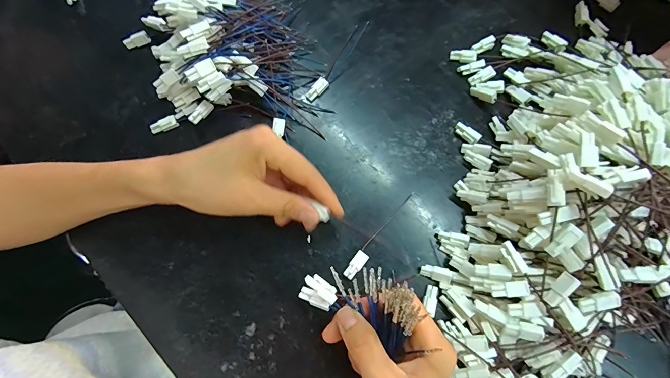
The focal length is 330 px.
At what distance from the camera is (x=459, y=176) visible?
30.5cm

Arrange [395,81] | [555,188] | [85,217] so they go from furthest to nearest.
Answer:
[395,81]
[85,217]
[555,188]

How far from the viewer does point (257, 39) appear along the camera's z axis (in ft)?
0.999

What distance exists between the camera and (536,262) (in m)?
0.256

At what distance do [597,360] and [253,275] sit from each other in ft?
0.924

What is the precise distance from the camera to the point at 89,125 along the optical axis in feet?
1.047

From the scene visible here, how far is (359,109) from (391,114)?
0.032m

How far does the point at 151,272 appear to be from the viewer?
289 millimetres

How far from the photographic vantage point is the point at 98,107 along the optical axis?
0.327 meters

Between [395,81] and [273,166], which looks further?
[395,81]

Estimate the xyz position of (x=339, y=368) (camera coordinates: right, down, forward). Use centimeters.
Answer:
(0.3, 14.5, 26.7)

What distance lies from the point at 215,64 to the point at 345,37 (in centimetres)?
13.9

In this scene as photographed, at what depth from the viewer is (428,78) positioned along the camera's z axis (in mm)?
332

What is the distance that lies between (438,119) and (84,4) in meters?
0.416

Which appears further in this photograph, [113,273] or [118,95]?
[118,95]

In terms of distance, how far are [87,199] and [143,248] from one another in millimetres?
69

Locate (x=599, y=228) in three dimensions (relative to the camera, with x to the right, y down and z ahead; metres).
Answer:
(0.178, 0.026, 0.221)

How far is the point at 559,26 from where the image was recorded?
1.149 feet

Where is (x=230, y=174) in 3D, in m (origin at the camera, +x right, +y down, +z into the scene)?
(-0.069, -0.009, 0.216)

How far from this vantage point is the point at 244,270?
286mm

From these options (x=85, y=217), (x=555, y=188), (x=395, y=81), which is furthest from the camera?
(x=395, y=81)

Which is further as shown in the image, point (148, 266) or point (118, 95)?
point (118, 95)

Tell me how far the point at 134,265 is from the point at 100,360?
0.252ft
